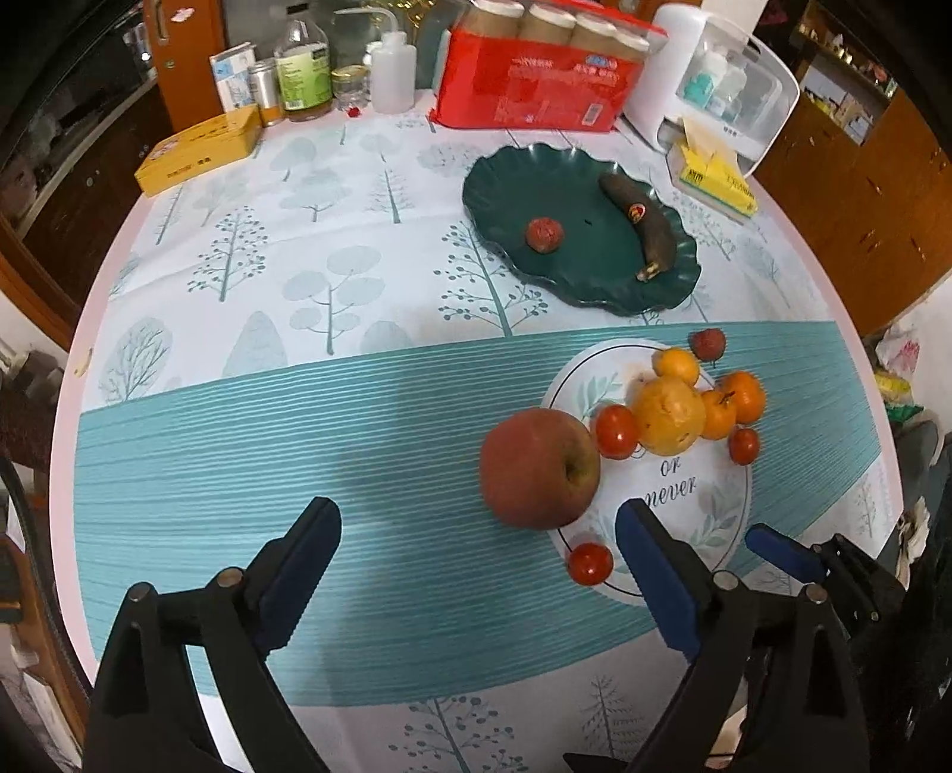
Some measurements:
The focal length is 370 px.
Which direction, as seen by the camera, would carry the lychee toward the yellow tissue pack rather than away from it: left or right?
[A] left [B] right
B

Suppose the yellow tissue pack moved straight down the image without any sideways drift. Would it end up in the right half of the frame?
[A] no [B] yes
B

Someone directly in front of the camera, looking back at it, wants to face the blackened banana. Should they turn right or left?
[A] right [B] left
B

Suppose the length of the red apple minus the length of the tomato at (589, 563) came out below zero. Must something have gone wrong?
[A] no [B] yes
B

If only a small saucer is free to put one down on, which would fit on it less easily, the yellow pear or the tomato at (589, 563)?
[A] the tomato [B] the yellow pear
B

